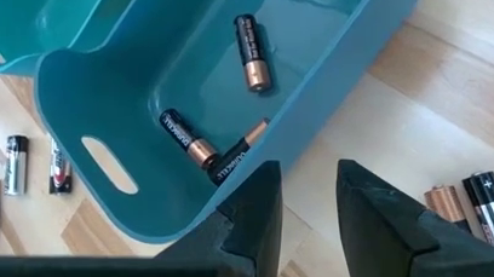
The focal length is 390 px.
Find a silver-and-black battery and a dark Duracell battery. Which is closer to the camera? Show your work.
Silver-and-black battery: at (15, 180), depth ≈ 31.8 cm
Dark Duracell battery: at (195, 145), depth ≈ 23.9 cm
Compare the depths: 23.9 < 31.8
Answer: dark Duracell battery
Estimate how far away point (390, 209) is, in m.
0.07
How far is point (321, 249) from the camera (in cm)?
21.0
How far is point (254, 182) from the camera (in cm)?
9.0
